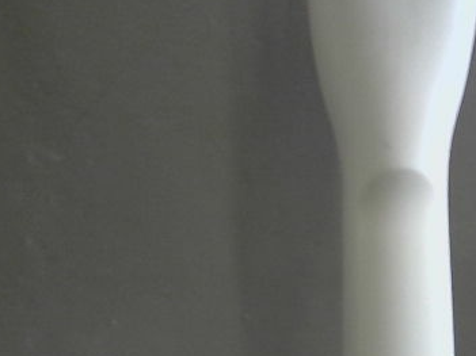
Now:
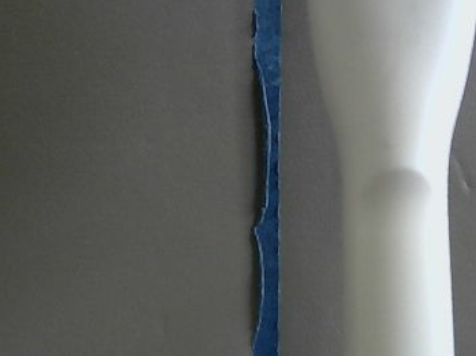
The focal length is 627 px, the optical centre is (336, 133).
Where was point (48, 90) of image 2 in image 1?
hidden
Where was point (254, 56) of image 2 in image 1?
out of view
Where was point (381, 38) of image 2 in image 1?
moved
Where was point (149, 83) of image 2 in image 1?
out of view
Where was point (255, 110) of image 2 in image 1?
out of view
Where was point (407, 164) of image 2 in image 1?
moved
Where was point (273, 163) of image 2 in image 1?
out of view
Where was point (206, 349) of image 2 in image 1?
out of view
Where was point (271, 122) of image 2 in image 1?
out of view
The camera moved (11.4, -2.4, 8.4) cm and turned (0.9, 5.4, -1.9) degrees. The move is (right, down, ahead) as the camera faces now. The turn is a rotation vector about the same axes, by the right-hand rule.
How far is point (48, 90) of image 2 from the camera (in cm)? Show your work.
In image 1: hidden, so can't triangulate
Depth by eye ≈ 22.4 cm
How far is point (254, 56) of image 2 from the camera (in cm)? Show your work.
In image 1: out of view, so can't triangulate
Depth by eye ≈ 23.3 cm
